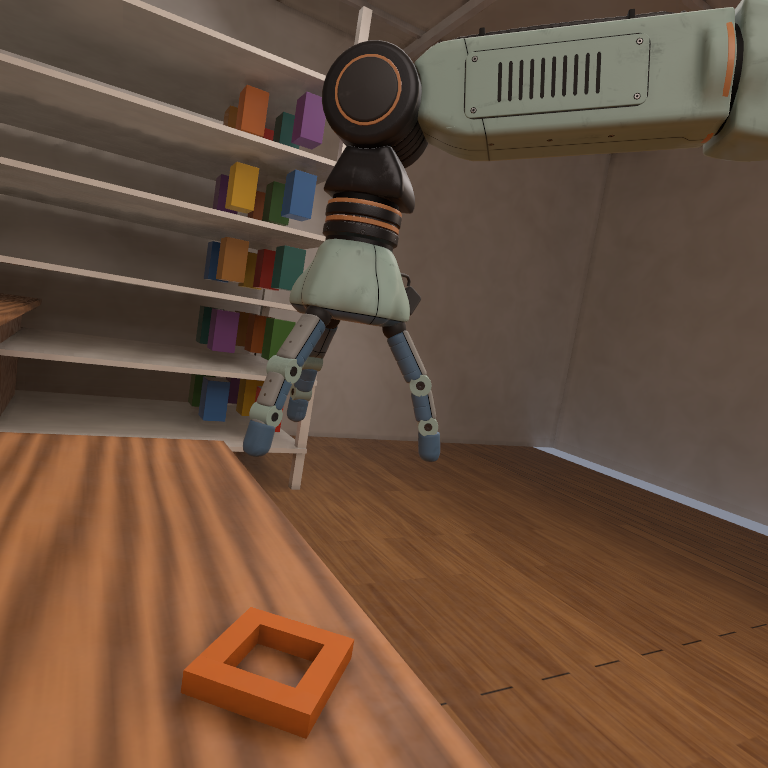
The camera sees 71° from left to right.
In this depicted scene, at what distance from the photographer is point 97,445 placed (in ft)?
3.119

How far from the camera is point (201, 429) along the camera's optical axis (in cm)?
355.8

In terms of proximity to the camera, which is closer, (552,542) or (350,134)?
(350,134)

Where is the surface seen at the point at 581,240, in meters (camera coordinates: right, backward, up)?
(2.348, -6.394, 1.706)

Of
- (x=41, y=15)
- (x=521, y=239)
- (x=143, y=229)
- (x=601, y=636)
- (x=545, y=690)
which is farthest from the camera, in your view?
(x=521, y=239)

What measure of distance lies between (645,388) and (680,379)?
1.276ft

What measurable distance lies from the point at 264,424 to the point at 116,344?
3736mm

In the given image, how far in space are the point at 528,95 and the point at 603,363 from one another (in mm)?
6336

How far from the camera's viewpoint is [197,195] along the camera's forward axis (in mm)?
4330

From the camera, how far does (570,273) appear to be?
6.400 meters

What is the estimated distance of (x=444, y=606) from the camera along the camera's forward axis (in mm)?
2316

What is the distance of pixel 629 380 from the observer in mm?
5896

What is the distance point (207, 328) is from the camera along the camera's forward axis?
3.765m

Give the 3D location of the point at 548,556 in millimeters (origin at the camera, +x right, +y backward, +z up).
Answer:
(945, -3088, -990)

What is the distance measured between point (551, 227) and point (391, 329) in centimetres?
627.5

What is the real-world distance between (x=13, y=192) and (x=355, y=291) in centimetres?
400.6

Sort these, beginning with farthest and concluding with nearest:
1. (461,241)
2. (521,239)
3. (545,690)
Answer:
(521,239)
(461,241)
(545,690)

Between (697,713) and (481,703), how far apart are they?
792mm

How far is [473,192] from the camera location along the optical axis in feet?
18.256

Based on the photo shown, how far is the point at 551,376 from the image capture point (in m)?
6.538

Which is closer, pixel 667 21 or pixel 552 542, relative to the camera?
pixel 667 21

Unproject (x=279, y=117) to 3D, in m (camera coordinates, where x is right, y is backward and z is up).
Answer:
(-0.703, -3.618, 1.793)

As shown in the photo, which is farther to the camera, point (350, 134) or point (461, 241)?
point (461, 241)
